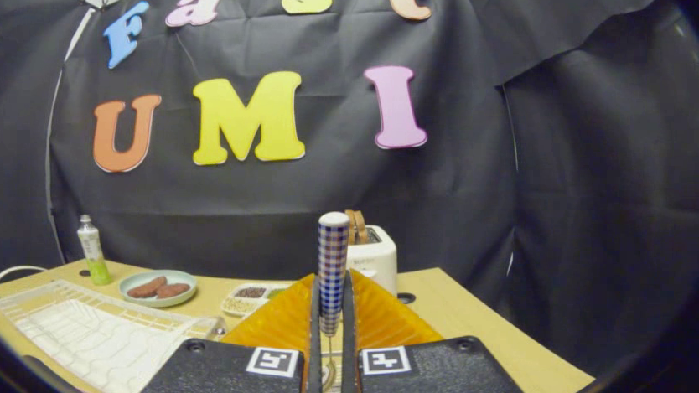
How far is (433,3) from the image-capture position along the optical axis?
773 mm

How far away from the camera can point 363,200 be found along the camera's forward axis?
0.79m

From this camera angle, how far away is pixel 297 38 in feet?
2.47

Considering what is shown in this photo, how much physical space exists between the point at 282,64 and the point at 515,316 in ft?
4.19

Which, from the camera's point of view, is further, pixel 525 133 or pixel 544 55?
pixel 525 133

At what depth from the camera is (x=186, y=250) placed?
729mm

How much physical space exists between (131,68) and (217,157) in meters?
0.60

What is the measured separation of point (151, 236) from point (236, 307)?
0.49 m

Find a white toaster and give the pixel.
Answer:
[374, 256]

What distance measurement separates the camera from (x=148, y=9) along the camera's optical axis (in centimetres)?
62.1

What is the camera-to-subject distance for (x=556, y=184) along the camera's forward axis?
1.949 feet

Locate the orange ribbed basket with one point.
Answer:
(279, 324)

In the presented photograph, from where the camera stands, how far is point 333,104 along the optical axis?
77.7 cm

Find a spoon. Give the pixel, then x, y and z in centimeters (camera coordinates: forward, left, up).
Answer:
(333,256), at (10.8, 0.6, -2.8)

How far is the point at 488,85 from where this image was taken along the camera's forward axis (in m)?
0.78

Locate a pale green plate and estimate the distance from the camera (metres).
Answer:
(157, 287), 0.499 metres

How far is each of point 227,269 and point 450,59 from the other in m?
1.09

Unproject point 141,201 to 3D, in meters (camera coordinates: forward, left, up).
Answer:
(0.702, 0.687, -0.040)

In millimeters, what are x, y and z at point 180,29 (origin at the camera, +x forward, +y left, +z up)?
(682, 646, 719)

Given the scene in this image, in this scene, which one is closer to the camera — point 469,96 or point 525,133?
point 525,133

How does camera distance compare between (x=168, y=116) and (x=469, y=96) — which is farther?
(x=469, y=96)

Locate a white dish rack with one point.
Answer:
(82, 332)

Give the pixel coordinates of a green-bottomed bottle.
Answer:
(92, 249)
